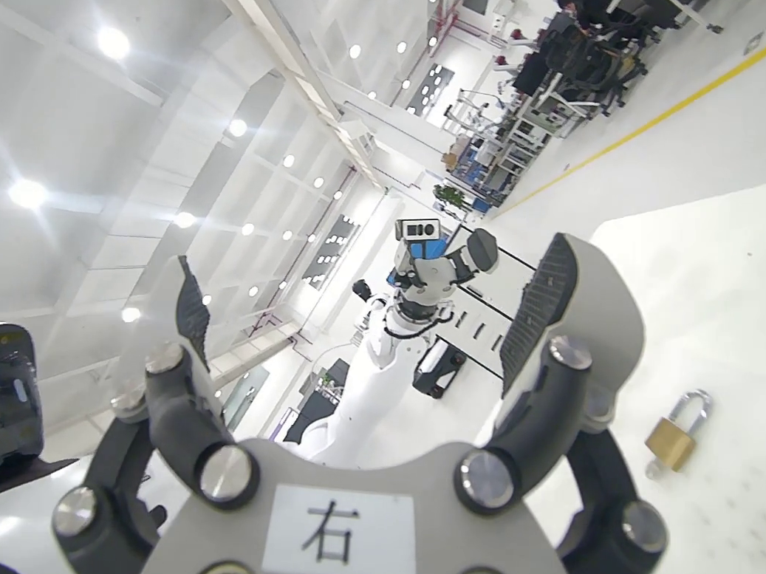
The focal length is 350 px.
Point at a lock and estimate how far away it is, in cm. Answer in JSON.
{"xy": [673, 447], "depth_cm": 30.9}
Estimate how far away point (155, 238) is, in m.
5.17
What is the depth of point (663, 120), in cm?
254.3
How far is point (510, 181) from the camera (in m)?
6.34
